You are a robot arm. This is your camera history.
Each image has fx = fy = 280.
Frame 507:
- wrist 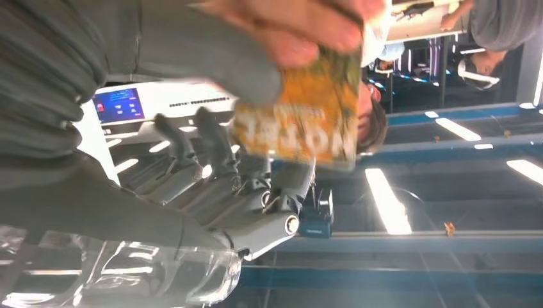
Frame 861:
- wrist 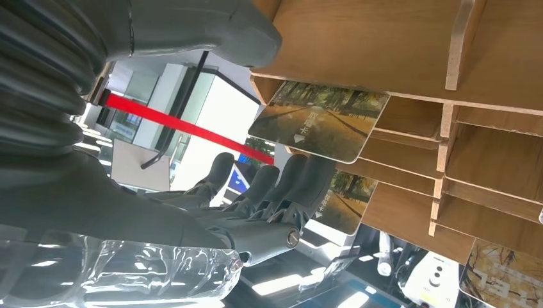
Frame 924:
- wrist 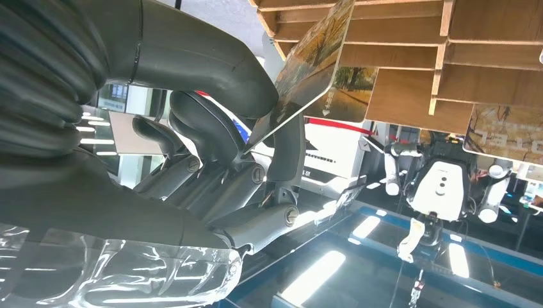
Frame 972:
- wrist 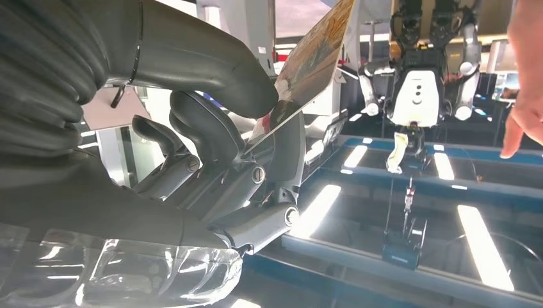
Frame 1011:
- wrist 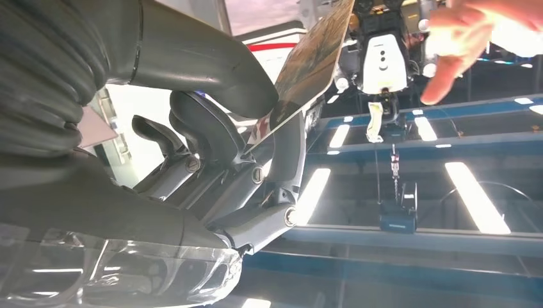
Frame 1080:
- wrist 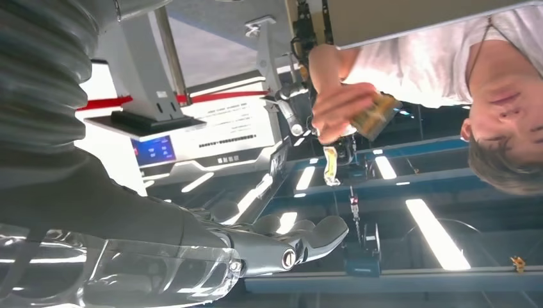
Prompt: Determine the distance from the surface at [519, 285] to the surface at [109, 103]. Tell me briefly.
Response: Close to 2.78 m.

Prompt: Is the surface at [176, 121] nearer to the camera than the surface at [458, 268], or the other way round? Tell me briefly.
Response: The surface at [176, 121], by the look of it.

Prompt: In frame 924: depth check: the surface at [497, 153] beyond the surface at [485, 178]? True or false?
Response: False

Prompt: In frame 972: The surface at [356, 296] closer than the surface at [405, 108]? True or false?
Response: False

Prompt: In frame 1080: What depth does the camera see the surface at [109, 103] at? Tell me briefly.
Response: 1.23 m.

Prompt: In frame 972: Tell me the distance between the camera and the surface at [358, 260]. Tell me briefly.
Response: Around 2.35 m.

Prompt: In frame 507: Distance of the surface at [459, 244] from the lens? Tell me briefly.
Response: The depth is 2.12 m.

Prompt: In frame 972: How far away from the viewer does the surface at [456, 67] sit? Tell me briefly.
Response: Approximately 1.86 m.

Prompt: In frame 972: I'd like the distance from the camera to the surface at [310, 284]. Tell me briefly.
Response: 2.50 m, roughly.

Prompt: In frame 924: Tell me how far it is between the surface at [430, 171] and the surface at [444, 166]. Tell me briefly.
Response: I'd say 0.08 m.

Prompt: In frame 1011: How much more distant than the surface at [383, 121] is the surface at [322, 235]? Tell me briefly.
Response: It's 0.48 m deeper.

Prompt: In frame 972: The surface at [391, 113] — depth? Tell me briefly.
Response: 1.93 m or so.

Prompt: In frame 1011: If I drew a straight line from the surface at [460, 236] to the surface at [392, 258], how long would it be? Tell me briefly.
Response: Just about 0.54 m.

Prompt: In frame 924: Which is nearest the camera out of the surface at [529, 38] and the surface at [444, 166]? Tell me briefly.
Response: The surface at [529, 38], I think.

